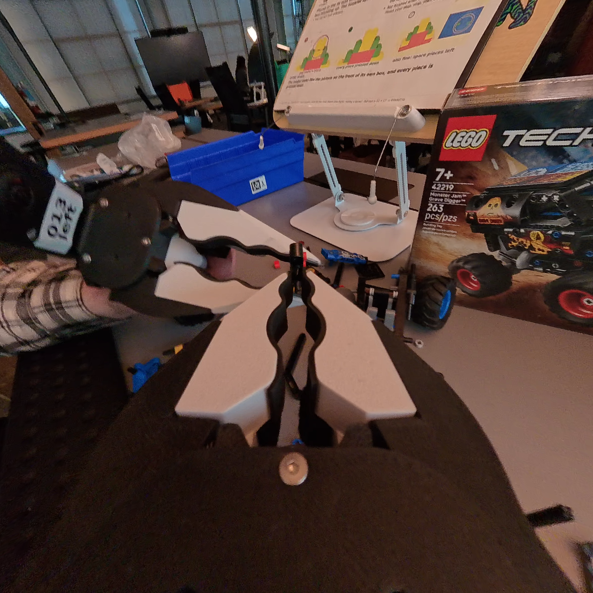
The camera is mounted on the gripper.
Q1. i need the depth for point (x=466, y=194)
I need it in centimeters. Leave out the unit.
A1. 21.1

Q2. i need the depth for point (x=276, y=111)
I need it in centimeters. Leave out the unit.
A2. 41.1

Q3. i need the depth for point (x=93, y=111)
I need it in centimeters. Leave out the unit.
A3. 493.7

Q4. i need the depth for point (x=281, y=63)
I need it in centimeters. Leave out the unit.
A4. 294.4

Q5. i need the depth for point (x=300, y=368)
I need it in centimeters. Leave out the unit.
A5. 25.7

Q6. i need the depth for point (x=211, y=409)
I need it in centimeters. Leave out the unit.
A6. 6.4

